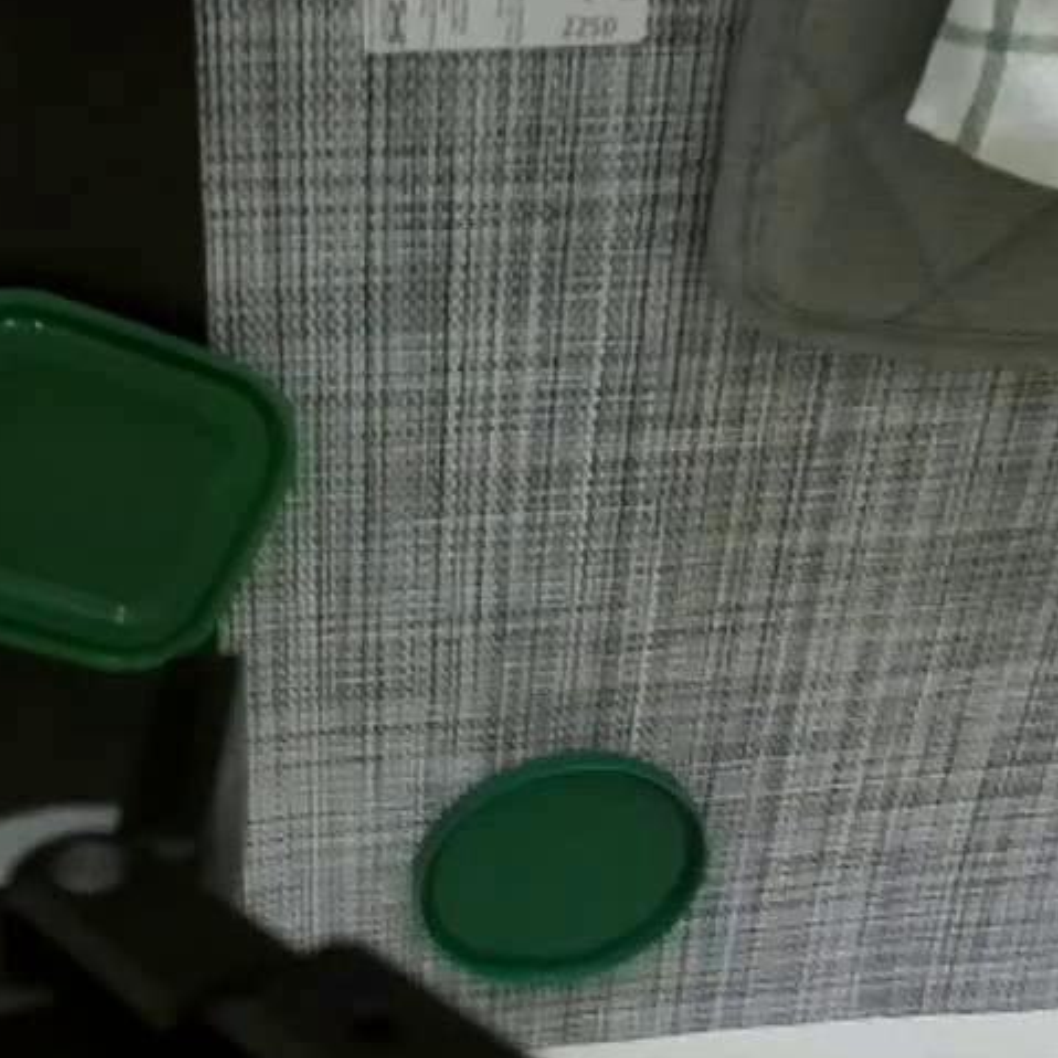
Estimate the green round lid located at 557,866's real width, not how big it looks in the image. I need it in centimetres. 8.7 centimetres or so.
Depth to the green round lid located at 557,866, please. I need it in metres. About 0.476 metres from the camera.
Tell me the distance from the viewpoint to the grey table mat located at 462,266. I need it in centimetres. It's 36.9 centimetres away.
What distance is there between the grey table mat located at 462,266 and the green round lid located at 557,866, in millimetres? That's roughly 195 millimetres.
